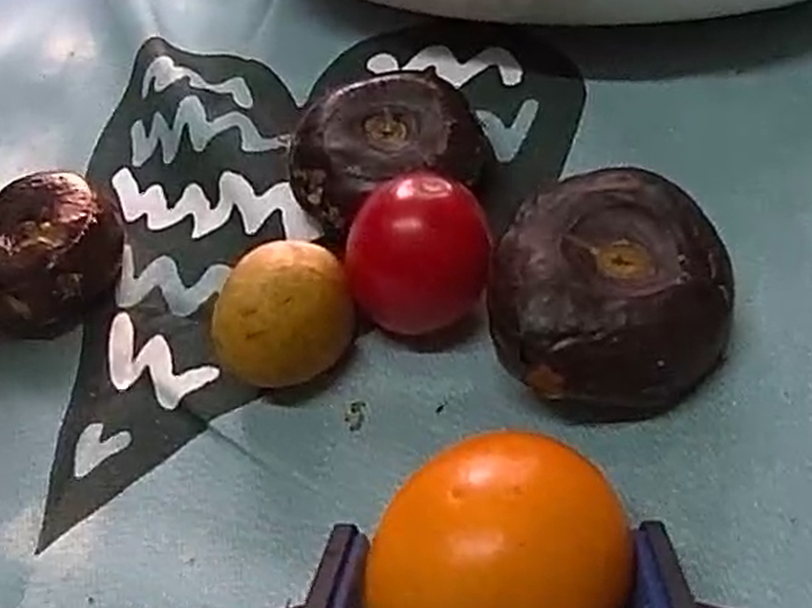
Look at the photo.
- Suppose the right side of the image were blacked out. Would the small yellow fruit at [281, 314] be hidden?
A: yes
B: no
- B: no
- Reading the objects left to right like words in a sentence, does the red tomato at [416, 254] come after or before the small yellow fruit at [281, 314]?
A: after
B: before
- A: after
